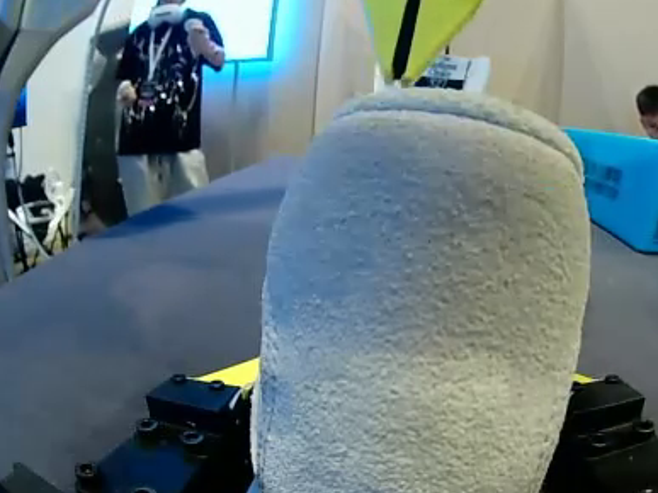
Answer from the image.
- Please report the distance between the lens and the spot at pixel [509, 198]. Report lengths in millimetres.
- I'd say 53 mm.
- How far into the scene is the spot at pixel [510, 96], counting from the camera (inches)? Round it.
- Close to 57 in.
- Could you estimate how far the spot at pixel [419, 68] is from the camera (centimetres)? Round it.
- Around 10 cm.
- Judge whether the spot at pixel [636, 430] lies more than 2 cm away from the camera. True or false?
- True.
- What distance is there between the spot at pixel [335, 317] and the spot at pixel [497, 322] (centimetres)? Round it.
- Just about 3 cm.
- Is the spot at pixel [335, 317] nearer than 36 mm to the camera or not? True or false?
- False.
